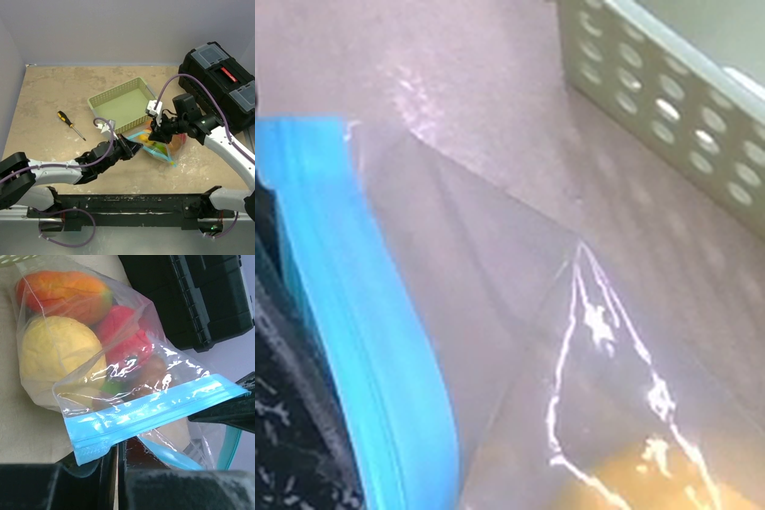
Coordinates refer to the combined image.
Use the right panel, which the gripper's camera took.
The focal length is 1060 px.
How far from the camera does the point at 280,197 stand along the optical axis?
16.9 centimetres

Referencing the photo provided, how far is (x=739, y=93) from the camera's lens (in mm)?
271

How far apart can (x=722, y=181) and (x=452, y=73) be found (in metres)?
0.10

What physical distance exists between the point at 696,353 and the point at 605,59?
0.303ft

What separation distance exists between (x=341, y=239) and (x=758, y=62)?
0.764 ft

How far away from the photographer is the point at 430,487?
13.3 centimetres

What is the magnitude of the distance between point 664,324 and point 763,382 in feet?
0.11

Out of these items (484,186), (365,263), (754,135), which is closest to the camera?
(365,263)

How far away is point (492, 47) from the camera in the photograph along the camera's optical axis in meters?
0.37

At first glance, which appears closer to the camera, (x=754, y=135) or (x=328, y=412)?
(x=328, y=412)

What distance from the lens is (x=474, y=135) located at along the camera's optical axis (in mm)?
358

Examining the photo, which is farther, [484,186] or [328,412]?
[484,186]

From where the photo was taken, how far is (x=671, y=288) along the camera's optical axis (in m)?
0.34

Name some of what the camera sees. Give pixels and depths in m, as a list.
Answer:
- blue strip [363,341]: 0.144 m

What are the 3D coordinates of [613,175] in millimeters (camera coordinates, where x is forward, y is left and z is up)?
(351, -32, 25)

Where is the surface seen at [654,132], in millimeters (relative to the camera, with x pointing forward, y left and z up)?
(336, -43, 37)

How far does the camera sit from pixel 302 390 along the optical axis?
0.548 feet

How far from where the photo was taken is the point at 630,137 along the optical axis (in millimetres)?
355
